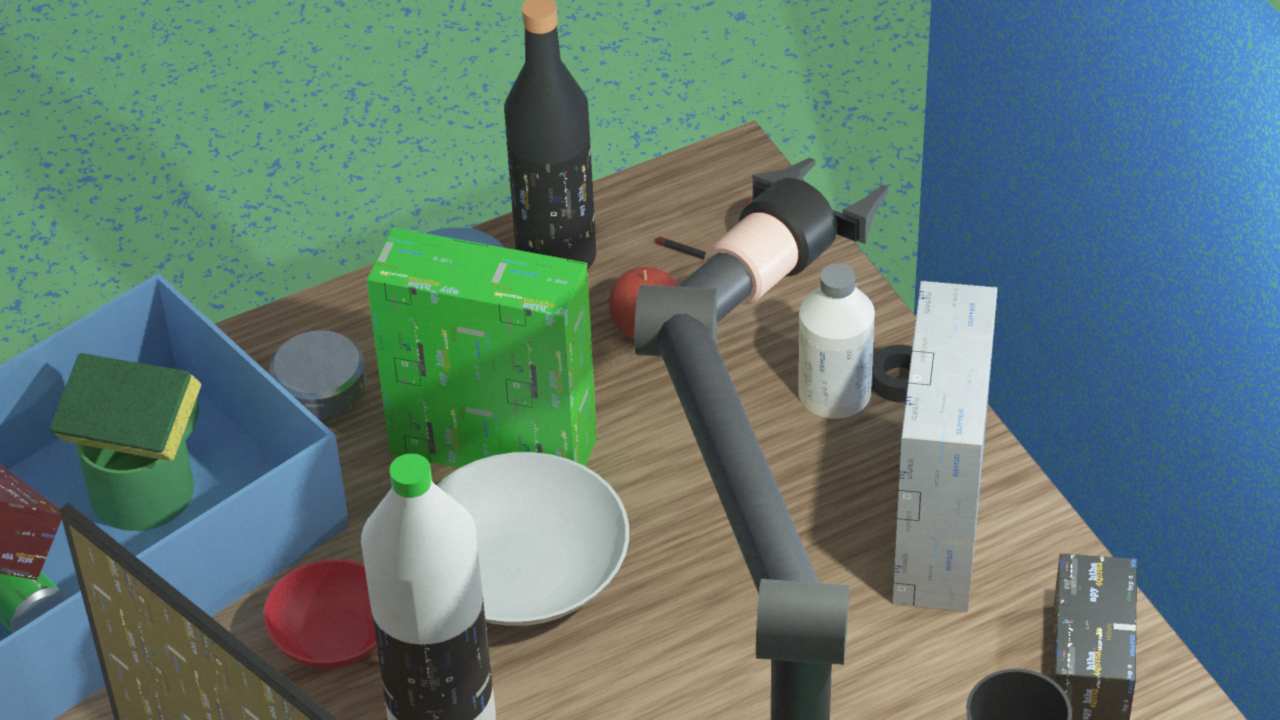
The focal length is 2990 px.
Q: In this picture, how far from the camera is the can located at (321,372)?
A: 2.68 metres
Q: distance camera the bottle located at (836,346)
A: 2.60 metres
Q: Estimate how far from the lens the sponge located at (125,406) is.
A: 2.54 metres
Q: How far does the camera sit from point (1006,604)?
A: 2.52 metres
